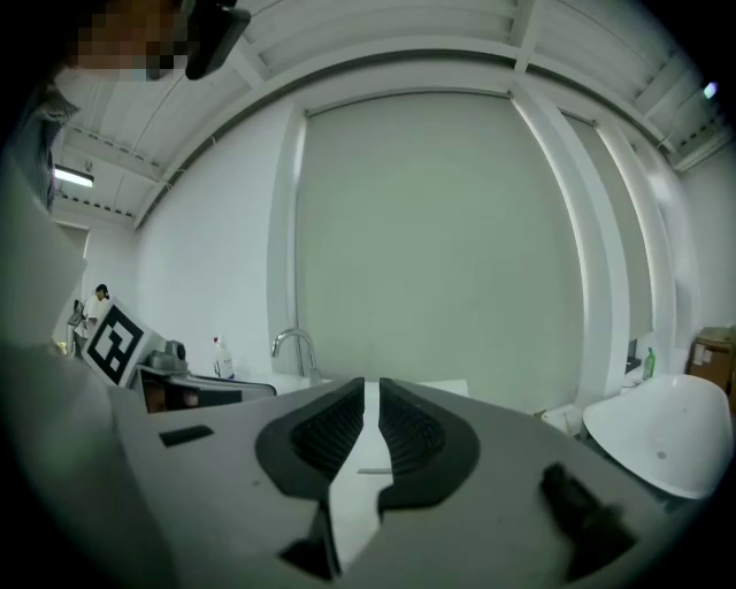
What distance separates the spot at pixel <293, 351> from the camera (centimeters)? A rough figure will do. Approximately 90 centimeters.
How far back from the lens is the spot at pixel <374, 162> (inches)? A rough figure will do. Approximately 34 inches.
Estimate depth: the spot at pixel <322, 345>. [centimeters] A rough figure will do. It's 87 centimeters away.
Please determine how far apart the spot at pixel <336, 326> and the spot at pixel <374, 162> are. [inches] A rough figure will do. ~37 inches
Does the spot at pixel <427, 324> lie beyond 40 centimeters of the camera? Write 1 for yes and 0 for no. 1
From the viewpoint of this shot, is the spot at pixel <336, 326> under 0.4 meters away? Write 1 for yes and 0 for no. 0
